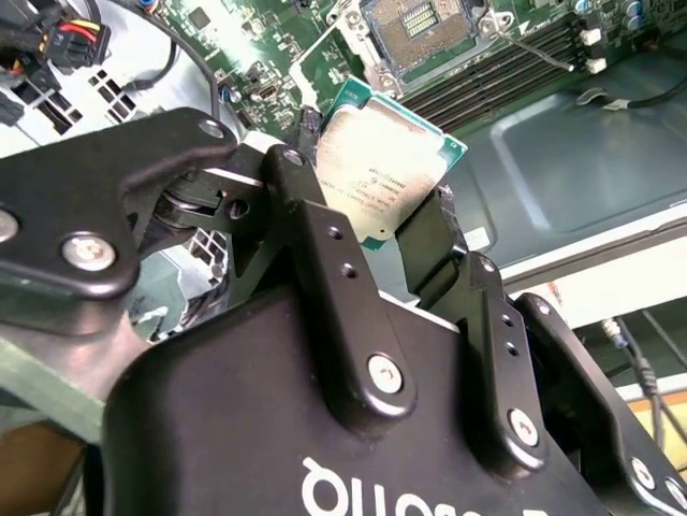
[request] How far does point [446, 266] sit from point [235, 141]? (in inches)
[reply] ~2.9 inches
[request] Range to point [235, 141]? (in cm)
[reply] ~11.1 centimeters
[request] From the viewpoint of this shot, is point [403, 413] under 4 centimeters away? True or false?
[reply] false
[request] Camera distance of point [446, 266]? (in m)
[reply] ~0.137 meters
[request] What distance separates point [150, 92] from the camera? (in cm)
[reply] ~31.5 centimeters
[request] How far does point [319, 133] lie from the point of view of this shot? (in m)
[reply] ~0.138 meters
